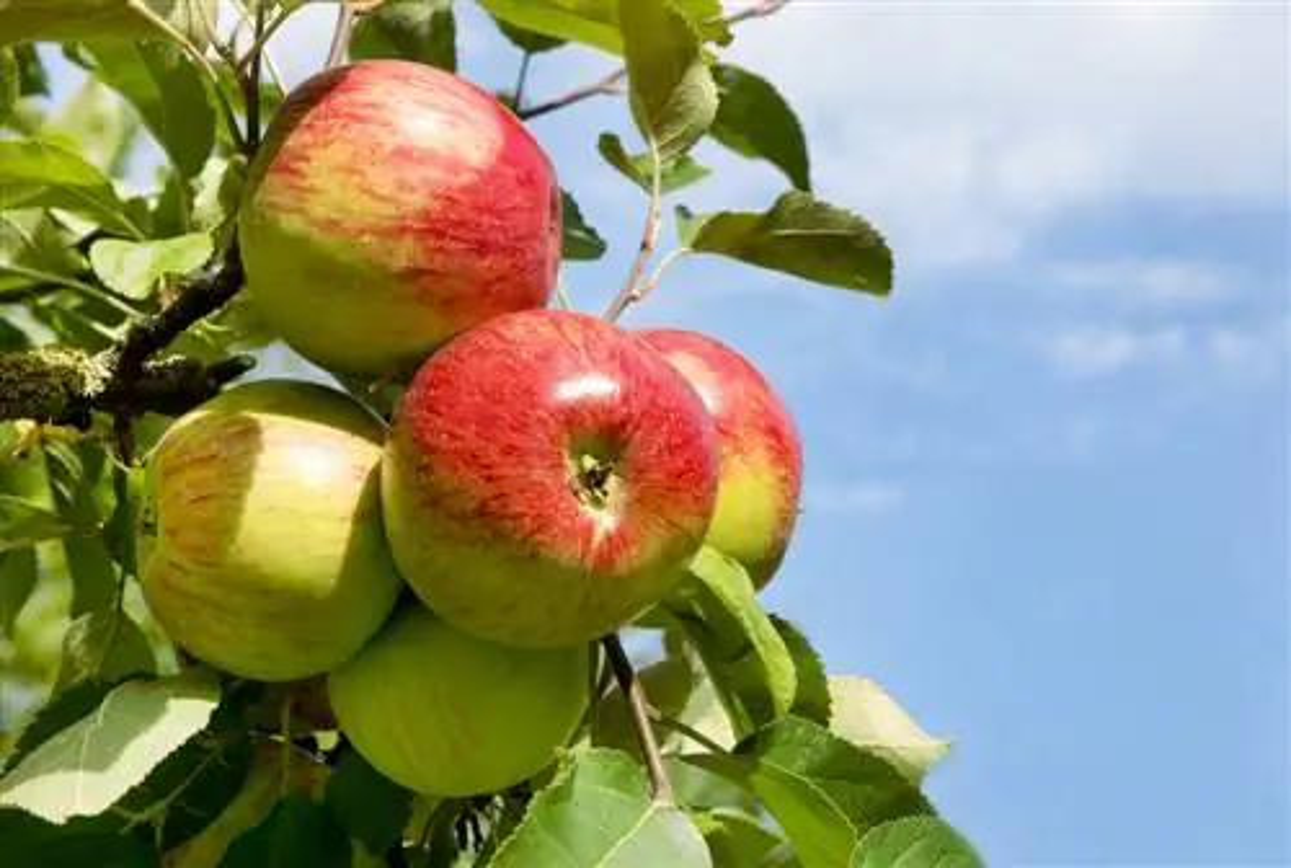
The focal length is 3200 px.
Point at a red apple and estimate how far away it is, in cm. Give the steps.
Location: (546, 479)
Edges: (419, 595), (670, 368)
Size in pixels = sqrt((670 - 419)^2 + (595 - 368)^2) = 338 px
True size ≈ 7.4 cm
Depth = focal length * true size / size in pixels = 3200 * 7.4 / 338 = 70.1 cm
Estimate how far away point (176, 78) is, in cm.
94.2
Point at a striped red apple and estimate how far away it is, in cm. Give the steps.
Location: (396, 215)
Edges: (249, 280), (543, 151)
Size in pixels = sqrt((543 - 249)^2 + (280 - 151)^2) = 321 px
True size ≈ 7.3 cm
Depth = focal length * true size / size in pixels = 3200 * 7.3 / 321 = 72.8 cm
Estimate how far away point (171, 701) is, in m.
0.744
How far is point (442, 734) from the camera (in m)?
0.722
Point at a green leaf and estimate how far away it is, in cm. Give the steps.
Location: (796, 241)
Edges: (677, 220), (892, 259)
Size in pixels = sqrt((892 - 677)^2 + (259 - 220)^2) = 219 px
True size ≈ 5.6 cm
Depth = focal length * true size / size in pixels = 3200 * 5.6 / 219 = 81.8 cm
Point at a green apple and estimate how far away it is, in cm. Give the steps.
Location: (269, 530)
Edges: (264, 680), (272, 381)
Size in pixels = sqrt((272 - 264)^2 + (680 - 381)^2) = 299 px
True size ≈ 6.8 cm
Depth = focal length * true size / size in pixels = 3200 * 6.8 / 299 = 72.8 cm
